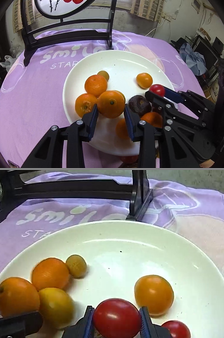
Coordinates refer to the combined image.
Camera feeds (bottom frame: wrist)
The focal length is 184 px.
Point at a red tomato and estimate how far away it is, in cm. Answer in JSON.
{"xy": [117, 318], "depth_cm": 10.4}
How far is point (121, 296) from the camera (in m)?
0.20
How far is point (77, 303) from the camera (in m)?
0.19
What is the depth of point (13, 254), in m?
0.27
